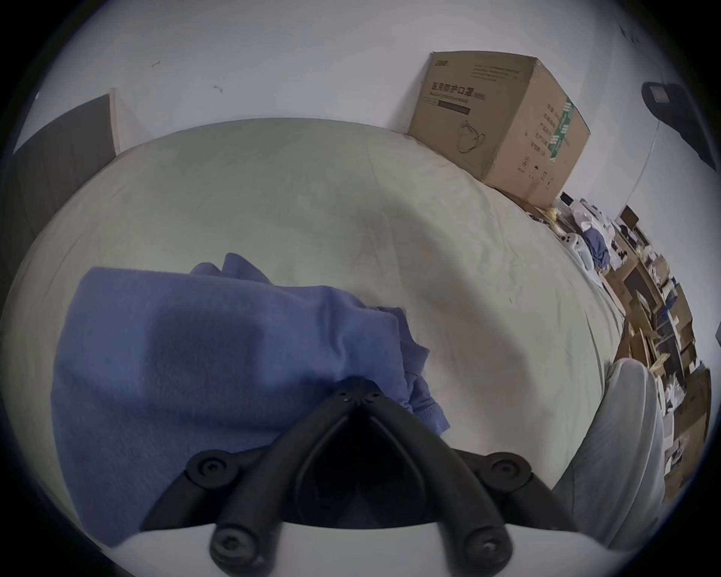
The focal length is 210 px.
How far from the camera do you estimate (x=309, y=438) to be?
0.198 feet

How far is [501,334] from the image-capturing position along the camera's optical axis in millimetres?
165

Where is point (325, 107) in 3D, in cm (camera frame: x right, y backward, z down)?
(-15.6, -71.9, -81.2)

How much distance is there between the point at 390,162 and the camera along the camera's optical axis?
16.00 inches

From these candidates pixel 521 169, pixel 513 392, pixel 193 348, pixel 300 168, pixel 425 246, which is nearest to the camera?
pixel 193 348

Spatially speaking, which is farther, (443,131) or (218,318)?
(443,131)

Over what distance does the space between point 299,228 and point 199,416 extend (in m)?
0.174

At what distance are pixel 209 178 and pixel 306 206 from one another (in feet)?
0.584

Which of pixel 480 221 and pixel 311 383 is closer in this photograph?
pixel 311 383

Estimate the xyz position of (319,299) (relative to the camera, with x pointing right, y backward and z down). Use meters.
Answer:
(-0.024, -0.121, 0.006)

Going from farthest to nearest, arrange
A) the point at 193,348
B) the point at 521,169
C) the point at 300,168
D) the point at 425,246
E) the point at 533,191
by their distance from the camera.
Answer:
the point at 533,191 → the point at 521,169 → the point at 300,168 → the point at 425,246 → the point at 193,348

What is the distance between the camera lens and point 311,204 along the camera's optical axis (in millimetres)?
225

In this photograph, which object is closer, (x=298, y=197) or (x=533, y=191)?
(x=298, y=197)

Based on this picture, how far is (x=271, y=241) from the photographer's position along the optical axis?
176mm

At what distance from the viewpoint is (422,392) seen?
11.6 centimetres

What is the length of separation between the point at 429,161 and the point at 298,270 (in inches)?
21.36

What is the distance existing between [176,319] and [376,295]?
0.135 m

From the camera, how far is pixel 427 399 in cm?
11.4

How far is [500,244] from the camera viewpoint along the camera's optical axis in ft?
0.911

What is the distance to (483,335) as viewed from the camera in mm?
160

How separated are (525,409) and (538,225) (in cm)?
56.7

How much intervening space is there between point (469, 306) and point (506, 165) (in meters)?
0.643

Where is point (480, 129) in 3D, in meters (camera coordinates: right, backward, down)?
(0.395, -0.500, -0.526)
